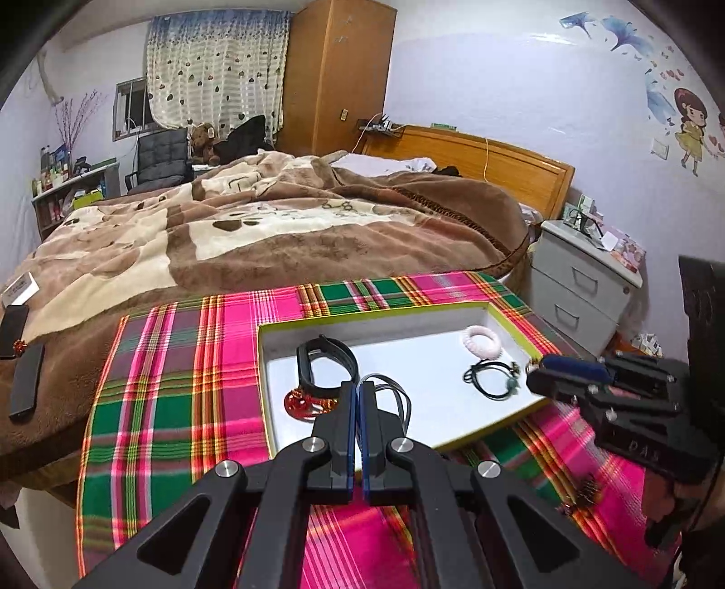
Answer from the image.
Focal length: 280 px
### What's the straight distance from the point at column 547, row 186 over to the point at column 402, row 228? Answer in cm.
81.3

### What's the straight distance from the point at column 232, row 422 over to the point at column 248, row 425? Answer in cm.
1.5

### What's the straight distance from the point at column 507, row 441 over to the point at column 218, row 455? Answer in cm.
24.5

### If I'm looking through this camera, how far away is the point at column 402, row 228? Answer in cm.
78.9

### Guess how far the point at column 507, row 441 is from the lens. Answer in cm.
21.0

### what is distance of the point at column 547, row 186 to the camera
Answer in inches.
37.3

